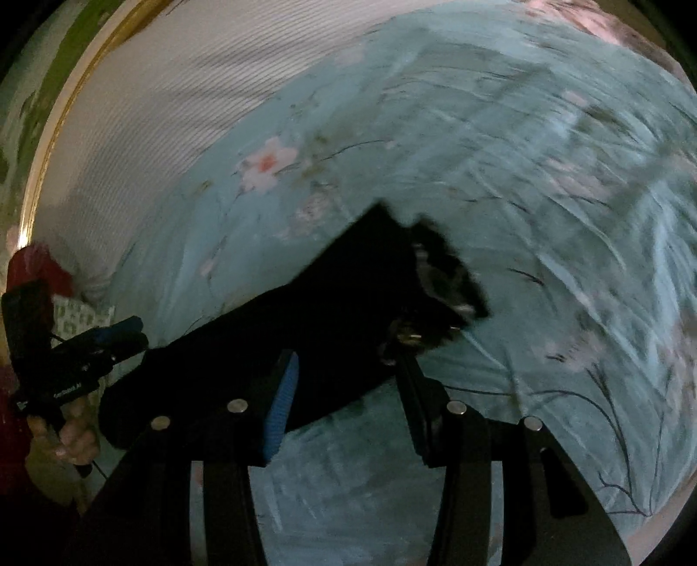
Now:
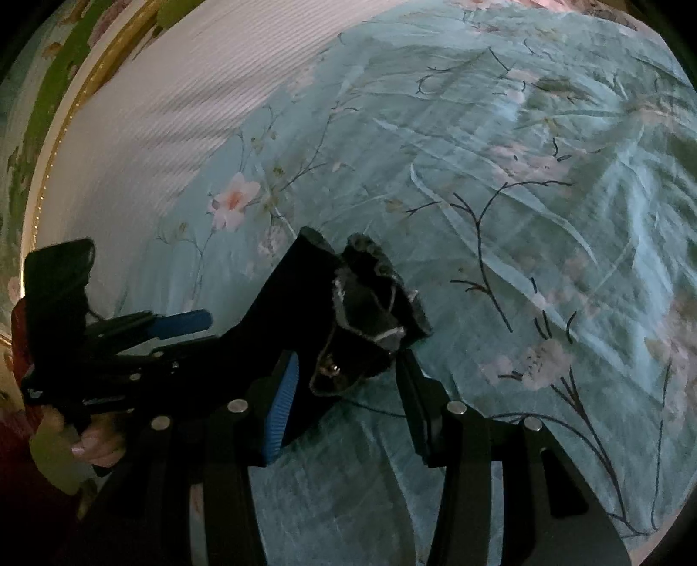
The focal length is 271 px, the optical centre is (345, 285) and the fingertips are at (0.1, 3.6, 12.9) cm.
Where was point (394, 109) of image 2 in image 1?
[451, 102]
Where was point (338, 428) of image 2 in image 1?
[386, 400]
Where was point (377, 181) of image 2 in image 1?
[436, 167]
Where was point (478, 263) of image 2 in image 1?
[533, 258]
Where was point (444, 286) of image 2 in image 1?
[502, 273]
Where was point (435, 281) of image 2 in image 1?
[494, 268]
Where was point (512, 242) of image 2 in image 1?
[562, 245]
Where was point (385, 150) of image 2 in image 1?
[444, 140]
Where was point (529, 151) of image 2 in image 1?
[577, 169]
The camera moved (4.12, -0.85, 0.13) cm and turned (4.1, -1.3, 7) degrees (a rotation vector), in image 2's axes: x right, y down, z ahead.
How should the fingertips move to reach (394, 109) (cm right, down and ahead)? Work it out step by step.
In image 1: (451, 102)
Lens distortion: too large to triangulate
Depth ~ 21.4 cm
Right of the camera ~ 4.6 cm
Down from the camera ~ -16.7 cm
Offset = (right, down, depth) - fingertips = (4.6, -16.7, 21.4) - (0.1, 3.6, 12.9) = (4.5, -20.3, 8.5) cm
Would closing now pinch that exact spot? no
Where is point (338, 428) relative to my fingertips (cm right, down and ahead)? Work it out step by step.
In image 1: (386, 400)
Lens distortion: too large to triangulate
Depth ~ 14.7 cm
Right of the camera ~ -0.4 cm
Down from the camera ~ 8.6 cm
Offset = (right, down, depth) - fingertips = (-0.4, 8.6, 14.7) - (0.1, 3.6, 12.9) = (-0.5, 5.0, 1.8) cm
Would closing now pinch that exact spot? no
